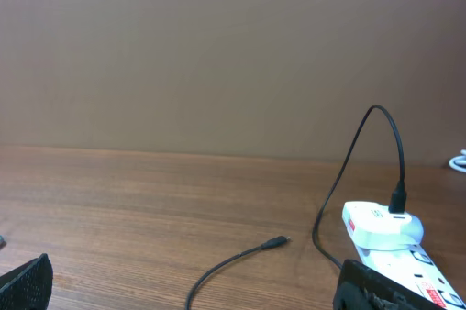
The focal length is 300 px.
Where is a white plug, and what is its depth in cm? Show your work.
Pixel: (382, 230)
Opposite edges: (380, 249), (384, 206)
Apparent size = sqrt((384 - 380)**2 + (249 - 206)**2) = 43 px
Physical size ~ 4.9 cm
Distance from the camera = focal length * physical size / apparent size = 300 * 4.9 / 43 = 34.2 cm
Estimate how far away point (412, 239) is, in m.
0.312
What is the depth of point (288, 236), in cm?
39.1
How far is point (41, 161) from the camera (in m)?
0.658
